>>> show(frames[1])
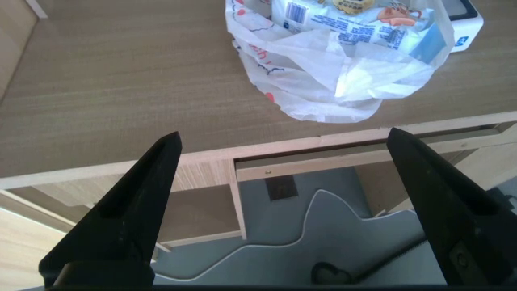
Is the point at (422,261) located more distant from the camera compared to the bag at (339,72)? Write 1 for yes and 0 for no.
1
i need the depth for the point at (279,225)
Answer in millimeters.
987 millimetres
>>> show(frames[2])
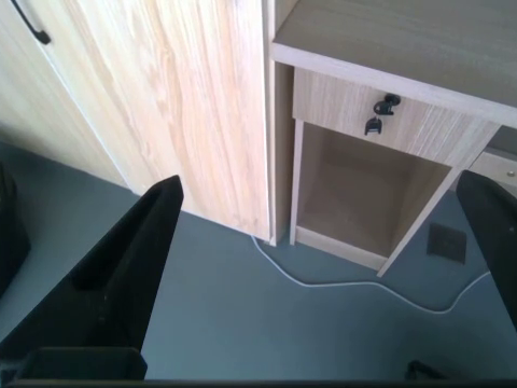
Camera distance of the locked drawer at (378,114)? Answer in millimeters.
473 millimetres
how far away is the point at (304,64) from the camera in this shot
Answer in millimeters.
468 millimetres
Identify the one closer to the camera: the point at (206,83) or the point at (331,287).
The point at (206,83)
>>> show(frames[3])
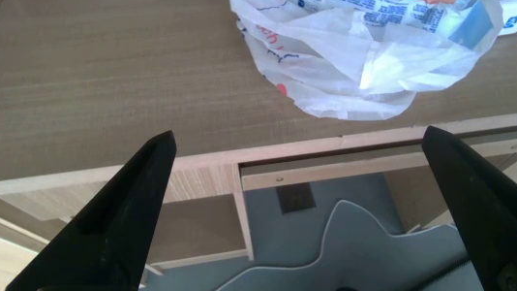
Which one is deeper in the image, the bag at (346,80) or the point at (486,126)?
The point at (486,126)
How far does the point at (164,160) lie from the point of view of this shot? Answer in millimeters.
118 millimetres
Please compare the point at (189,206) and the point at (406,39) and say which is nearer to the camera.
The point at (406,39)
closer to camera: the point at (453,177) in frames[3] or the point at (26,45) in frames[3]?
The point at (453,177) in frames[3]
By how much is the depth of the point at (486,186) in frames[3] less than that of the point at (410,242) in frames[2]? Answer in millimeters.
951 millimetres
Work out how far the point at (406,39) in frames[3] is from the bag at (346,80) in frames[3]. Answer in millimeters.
72 millimetres
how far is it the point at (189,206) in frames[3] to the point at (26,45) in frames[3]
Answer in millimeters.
569 millimetres
